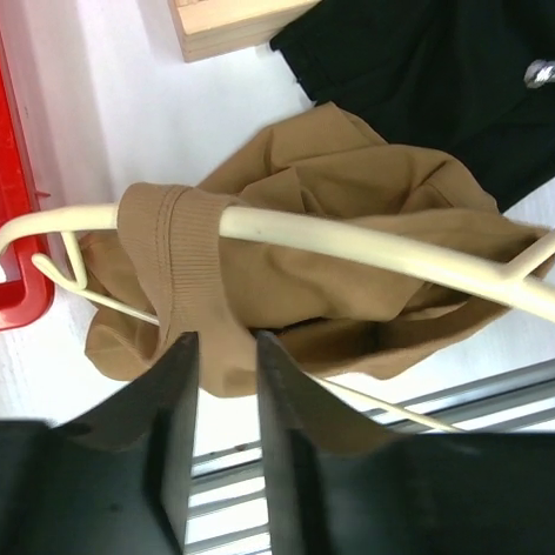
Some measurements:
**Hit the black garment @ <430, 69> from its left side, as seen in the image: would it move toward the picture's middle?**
no

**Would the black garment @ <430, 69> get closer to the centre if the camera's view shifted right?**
yes

